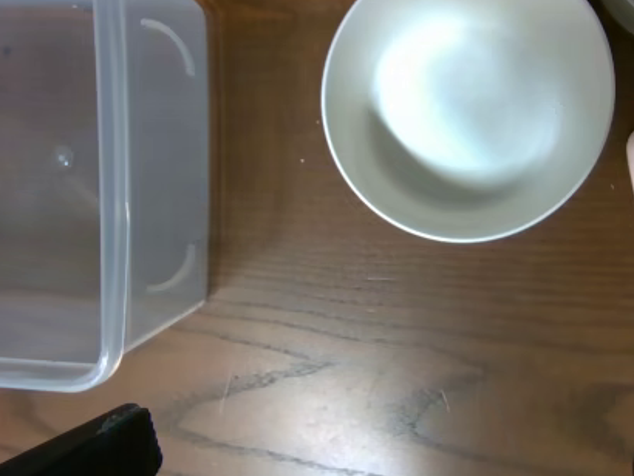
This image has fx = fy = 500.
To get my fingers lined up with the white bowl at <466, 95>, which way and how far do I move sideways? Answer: 3.7cm right.
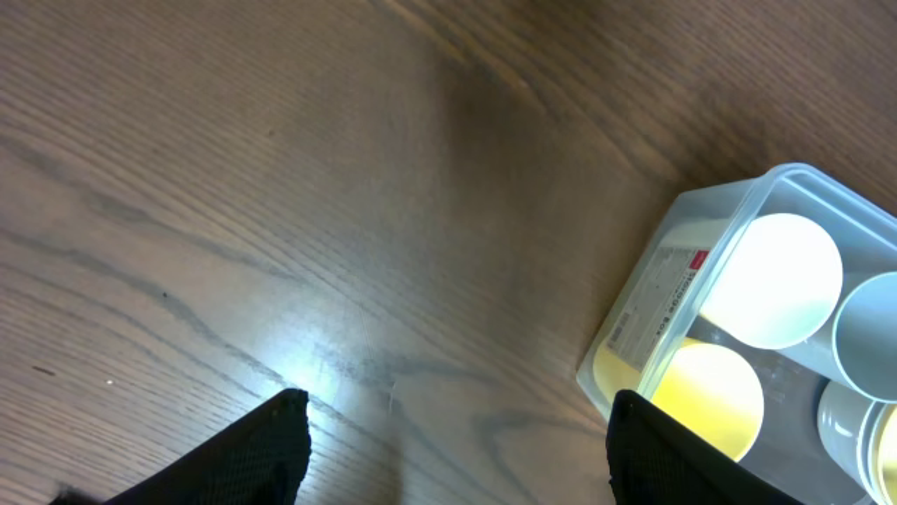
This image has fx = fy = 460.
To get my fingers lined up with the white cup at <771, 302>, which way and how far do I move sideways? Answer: 17.8cm right.
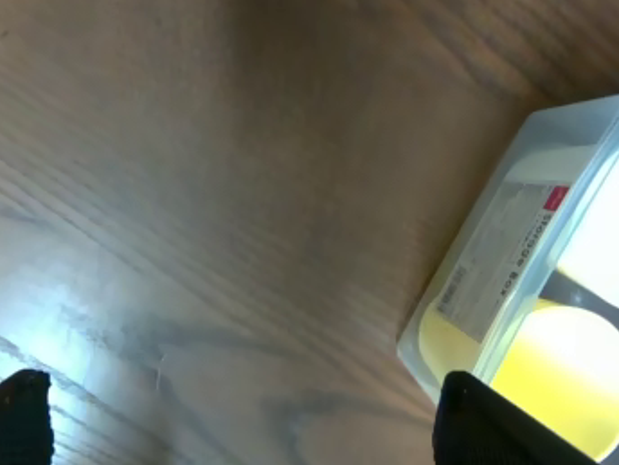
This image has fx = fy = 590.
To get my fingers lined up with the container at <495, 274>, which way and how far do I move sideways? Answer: 11.9cm right.
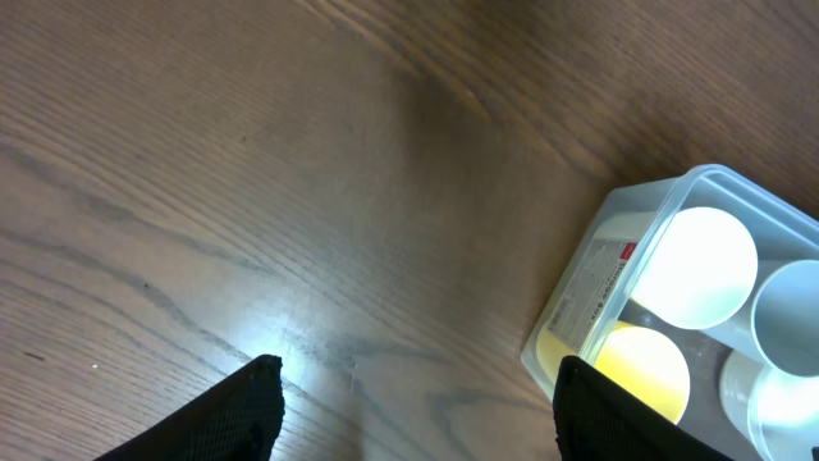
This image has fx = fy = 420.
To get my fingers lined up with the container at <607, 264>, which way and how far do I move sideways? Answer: 12.8cm right.
